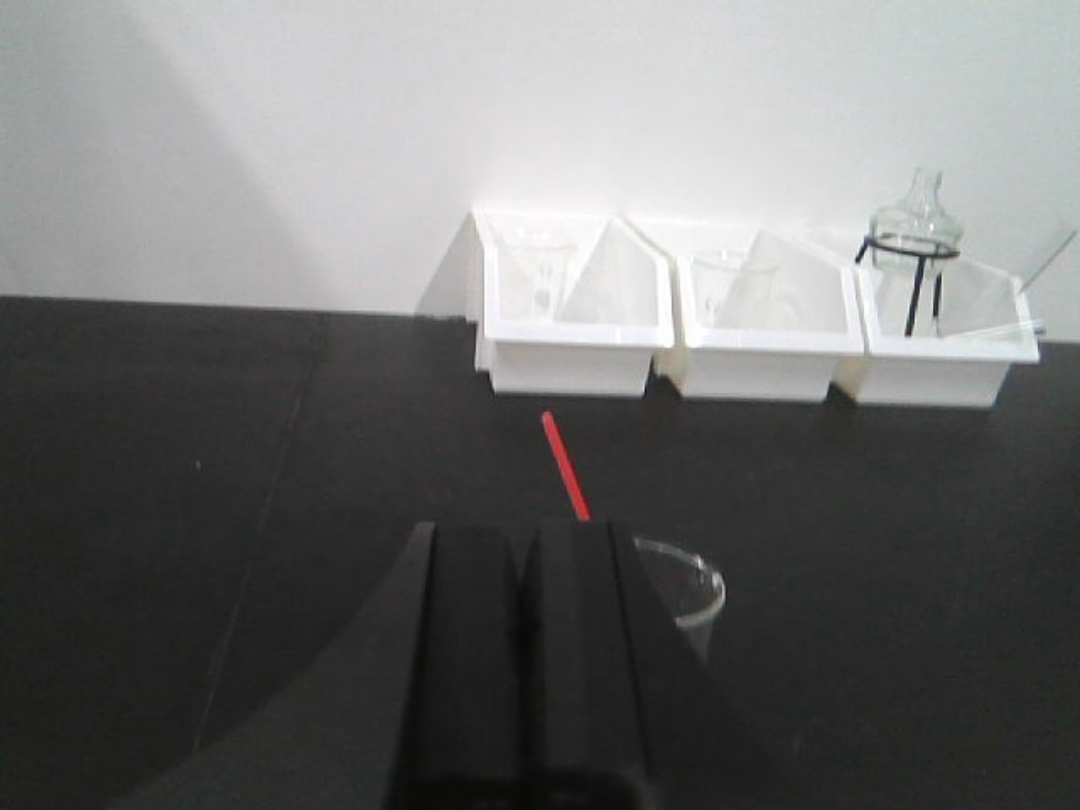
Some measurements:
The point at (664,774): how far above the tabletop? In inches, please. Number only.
8.1
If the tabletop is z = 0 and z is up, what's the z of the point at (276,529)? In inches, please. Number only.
0.0
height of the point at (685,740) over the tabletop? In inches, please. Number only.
8.0
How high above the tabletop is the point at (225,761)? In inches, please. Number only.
8.1
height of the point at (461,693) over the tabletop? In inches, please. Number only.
7.8
